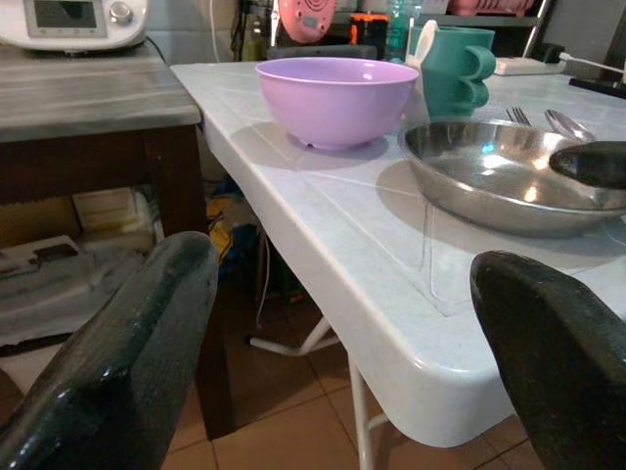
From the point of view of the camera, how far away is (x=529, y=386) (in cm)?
7.6

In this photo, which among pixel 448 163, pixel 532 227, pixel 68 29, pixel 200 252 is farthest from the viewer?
pixel 68 29

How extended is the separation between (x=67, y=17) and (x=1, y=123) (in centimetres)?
41.5

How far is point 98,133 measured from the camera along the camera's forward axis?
43.5 cm

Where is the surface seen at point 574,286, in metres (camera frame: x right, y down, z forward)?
(0.049, 0.011, 0.076)

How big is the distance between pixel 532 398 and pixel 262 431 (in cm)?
91.3

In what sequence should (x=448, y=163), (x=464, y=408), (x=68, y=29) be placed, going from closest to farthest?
1. (x=464, y=408)
2. (x=448, y=163)
3. (x=68, y=29)

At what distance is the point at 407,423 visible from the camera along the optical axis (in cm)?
16.7

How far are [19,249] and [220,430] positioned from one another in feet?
1.95

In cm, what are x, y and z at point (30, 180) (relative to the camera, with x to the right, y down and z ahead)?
(-31.8, -5.6, 43.9)

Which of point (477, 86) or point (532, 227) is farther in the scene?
point (477, 86)

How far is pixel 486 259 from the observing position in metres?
0.09

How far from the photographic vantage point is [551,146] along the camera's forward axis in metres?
0.31

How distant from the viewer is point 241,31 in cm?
93.4

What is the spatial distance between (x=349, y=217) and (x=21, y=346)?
2.775 feet

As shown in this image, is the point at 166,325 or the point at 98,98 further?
the point at 98,98

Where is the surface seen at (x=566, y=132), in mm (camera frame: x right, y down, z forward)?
(244, -97, 390)

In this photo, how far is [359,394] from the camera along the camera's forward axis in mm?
731

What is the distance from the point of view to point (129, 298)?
0.07m

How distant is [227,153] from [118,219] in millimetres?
746

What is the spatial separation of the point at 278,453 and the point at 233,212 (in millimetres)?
523

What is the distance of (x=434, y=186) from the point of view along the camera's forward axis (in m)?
0.25

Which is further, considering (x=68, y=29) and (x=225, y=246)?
(x=225, y=246)
